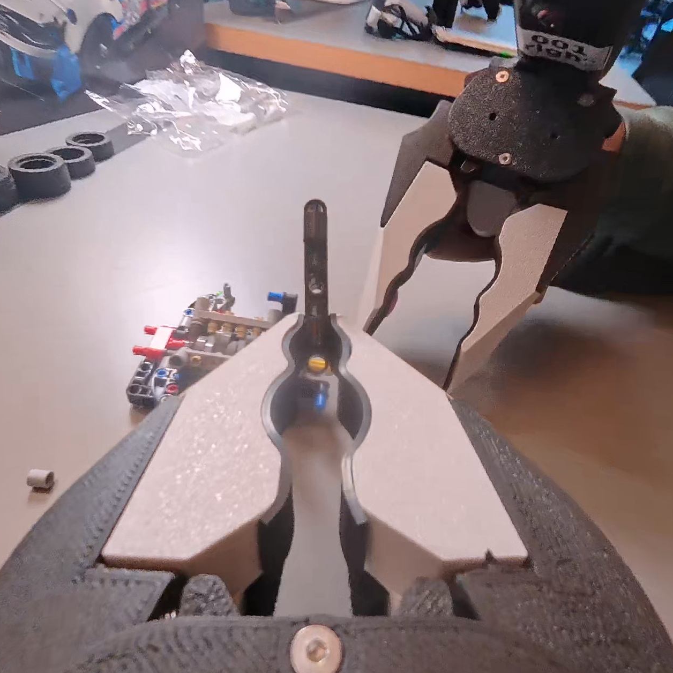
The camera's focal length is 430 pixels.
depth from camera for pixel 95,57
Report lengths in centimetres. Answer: 51.2 centimetres
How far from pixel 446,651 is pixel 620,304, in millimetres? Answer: 379 millimetres
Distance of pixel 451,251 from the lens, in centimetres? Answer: 27.8 centimetres
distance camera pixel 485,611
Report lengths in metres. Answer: 0.057 metres
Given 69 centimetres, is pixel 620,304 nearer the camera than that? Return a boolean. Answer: true
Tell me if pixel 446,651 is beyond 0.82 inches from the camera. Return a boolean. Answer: true
